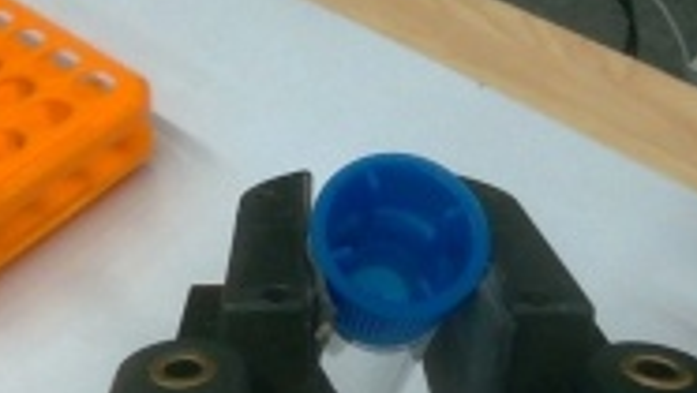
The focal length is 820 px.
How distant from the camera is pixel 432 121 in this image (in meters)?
0.386

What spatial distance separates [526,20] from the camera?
1.579 feet

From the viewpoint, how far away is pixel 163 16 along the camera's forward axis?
0.433m

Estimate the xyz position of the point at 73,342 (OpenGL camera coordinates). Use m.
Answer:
(-0.102, -0.054, -0.294)

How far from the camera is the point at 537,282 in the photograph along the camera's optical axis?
81 mm

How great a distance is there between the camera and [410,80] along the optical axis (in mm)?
407

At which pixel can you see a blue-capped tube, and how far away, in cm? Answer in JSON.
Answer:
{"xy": [399, 245], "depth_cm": 9.2}

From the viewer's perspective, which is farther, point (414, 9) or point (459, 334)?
point (414, 9)

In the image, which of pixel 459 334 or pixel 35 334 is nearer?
pixel 459 334

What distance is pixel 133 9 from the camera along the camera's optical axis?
1.433 ft

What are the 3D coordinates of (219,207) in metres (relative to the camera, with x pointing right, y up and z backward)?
(-0.056, -0.005, -0.343)

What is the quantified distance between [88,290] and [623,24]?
1.411 m

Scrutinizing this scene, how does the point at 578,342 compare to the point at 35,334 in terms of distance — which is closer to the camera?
the point at 578,342

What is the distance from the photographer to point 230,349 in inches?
2.80

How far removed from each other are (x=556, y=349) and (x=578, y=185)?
11.72 inches

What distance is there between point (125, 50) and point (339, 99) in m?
0.115

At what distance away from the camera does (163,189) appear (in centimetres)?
34.9

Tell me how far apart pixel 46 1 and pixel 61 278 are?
0.637 ft
